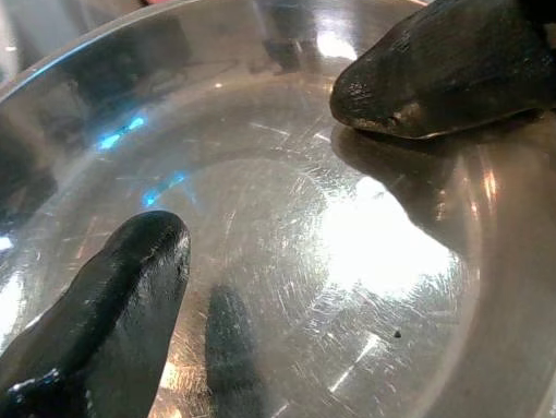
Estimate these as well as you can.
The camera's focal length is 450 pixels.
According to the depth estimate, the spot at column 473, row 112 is 4 inches from the camera.
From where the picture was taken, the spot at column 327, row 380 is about 4 inches away.
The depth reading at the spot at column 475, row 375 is 3 inches.
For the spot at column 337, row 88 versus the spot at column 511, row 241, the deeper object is the spot at column 337, row 88.
